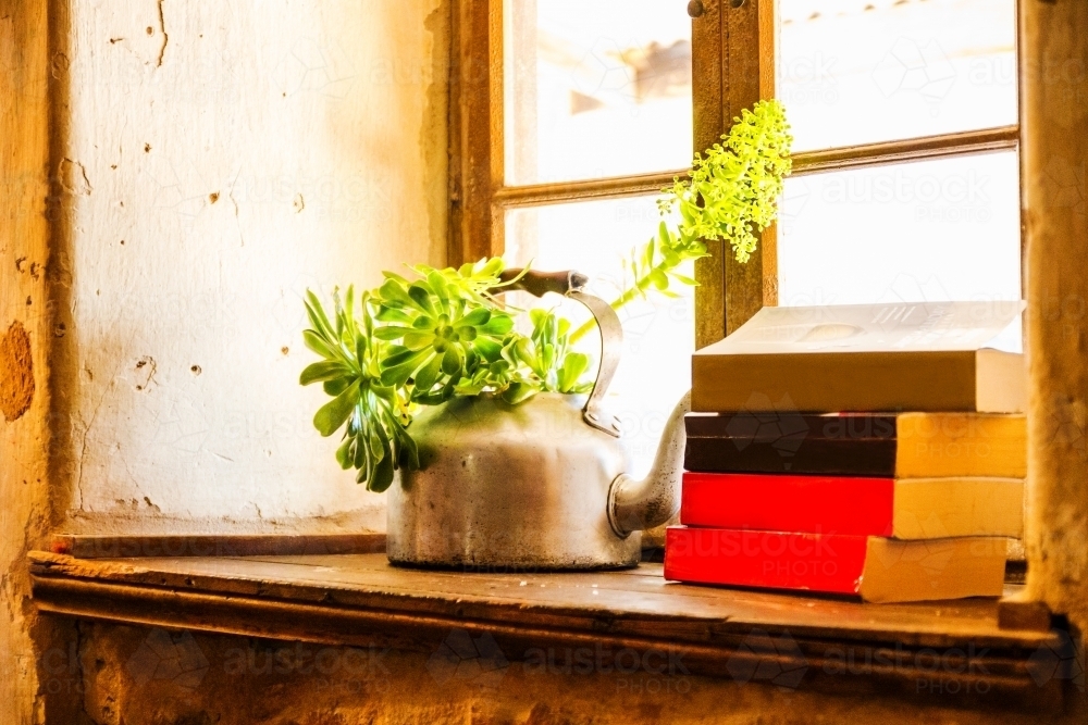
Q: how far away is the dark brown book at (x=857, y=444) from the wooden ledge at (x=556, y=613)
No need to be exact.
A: roughly 21 cm
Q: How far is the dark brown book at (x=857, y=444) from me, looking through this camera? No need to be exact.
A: roughly 107 cm
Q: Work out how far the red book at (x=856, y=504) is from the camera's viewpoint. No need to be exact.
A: roughly 106 cm
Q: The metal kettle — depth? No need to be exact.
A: roughly 126 cm
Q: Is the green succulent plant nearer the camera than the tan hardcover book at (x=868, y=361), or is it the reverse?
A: the tan hardcover book
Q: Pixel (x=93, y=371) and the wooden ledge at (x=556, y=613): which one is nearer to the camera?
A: the wooden ledge at (x=556, y=613)
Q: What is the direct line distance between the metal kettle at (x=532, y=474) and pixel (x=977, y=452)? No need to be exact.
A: roughly 33 cm
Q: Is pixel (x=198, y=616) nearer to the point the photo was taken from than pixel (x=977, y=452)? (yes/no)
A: no
